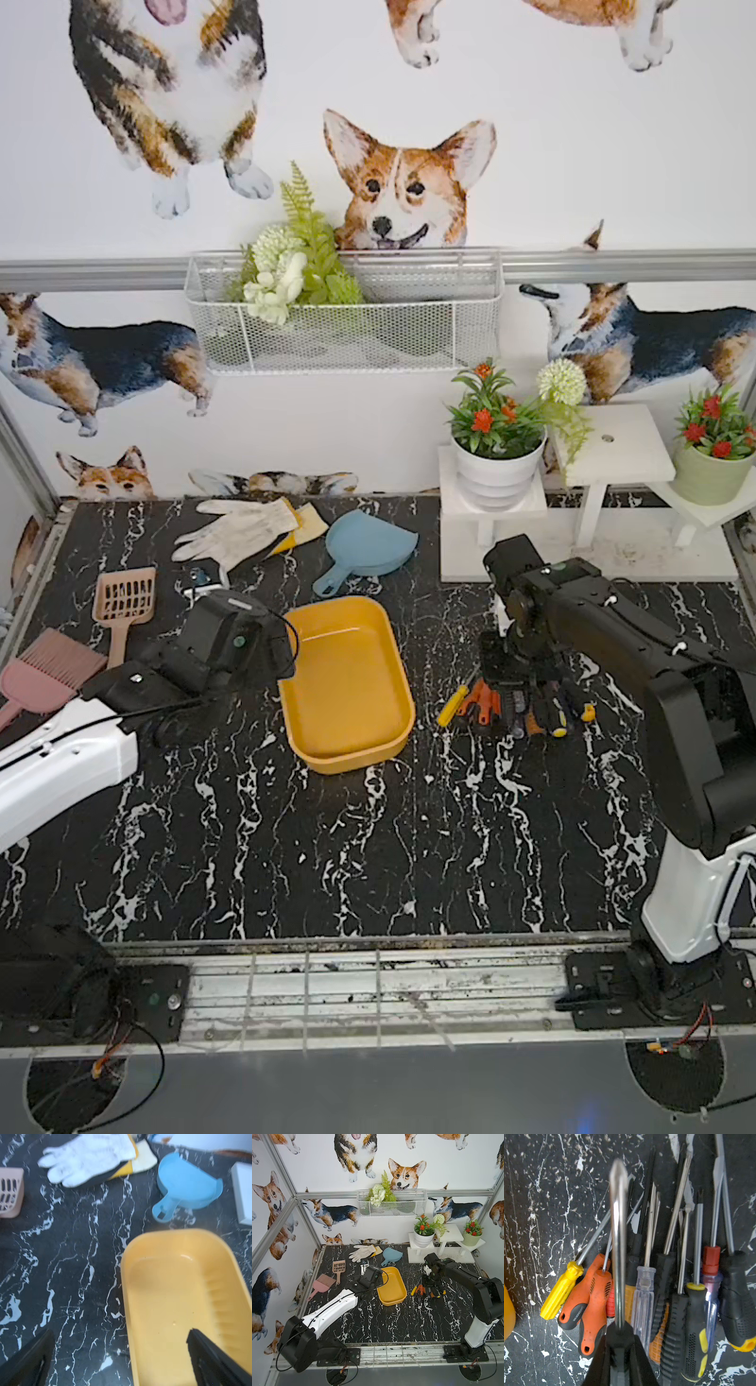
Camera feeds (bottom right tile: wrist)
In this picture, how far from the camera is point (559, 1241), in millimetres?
About 144 millimetres from the camera.
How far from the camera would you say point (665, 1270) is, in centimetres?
The depth is 12.0 centimetres.
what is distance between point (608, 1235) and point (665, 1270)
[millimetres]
62 millimetres or so.
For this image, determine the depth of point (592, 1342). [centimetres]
12.6 centimetres or so.
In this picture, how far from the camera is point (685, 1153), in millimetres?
About 118 millimetres from the camera.
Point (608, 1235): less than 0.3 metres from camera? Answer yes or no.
Yes.
